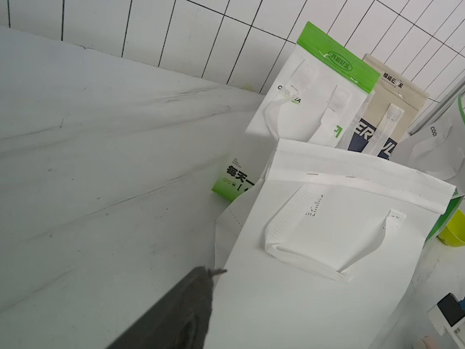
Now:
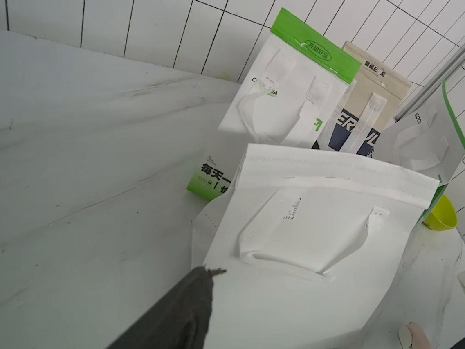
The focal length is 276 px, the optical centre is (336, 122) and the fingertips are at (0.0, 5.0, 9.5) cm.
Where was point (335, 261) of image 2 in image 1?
[353, 260]
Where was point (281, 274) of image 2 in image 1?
[302, 270]
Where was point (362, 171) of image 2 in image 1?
[381, 173]
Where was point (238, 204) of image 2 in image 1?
[265, 197]
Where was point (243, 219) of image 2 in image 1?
[270, 212]
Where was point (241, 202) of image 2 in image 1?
[268, 195]
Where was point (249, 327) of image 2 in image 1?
[268, 322]
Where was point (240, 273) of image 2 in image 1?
[263, 266]
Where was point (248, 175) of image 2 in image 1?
[277, 168]
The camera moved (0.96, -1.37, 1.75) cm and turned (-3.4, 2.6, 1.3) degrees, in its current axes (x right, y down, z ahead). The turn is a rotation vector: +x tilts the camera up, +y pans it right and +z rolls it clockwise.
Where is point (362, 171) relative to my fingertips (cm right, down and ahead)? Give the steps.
Match in image 1: (381, 173)
Lens distortion: small
Without the rotation = (381, 173) rotated by (3.4, -2.6, -1.3) degrees = (369, 155)
Parallax in y = 155 − 171 = -16 px
Pixels from centre = 155 − 122 = 33 px
Depth = (focal length × move down − pixels from centre × move ahead) ÷ parallax = (276 × (-1.37) − 33 × 1.75) ÷ (-16) = (-378.12 − 57.75) ÷ (-16) = -435.87 ÷ (-16) = 27.2 cm
Right of the camera ≈ 2.6 cm
Down from the camera ≈ 4.5 cm
Offset = (right, down, depth) − fingertips = (2.6, 4.5, 27.2) − (0.0, 5.0, 9.5) = (2.6, -0.5, 17.7) cm
If I closed now, would that point be between the fingertips? no
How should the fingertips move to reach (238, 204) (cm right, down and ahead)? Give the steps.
Match in image 1: (265, 197)
Lens distortion: small
Without the rotation = (265, 197) rotated by (3.4, -2.6, -1.3) degrees = (254, 182)
Parallax in y = 182 − 204 = -22 px
Pixels from centre = 182 − 122 = 60 px
Depth = (focal length × move down − pixels from centre × move ahead) ÷ parallax = (276 × (-1.37) − 60 × 1.75) ÷ (-22) = (-378.12 − 105) ÷ (-22) = -483.12 ÷ (-22) = 22.0 cm
Right of the camera ≈ -7.8 cm
Down from the camera ≈ 6.2 cm
Offset = (right, down, depth) − fingertips = (-7.8, 6.2, 22.0) − (0.0, 5.0, 9.5) = (-7.8, 1.2, 12.5) cm
If I closed now, would that point be between the fingertips? no
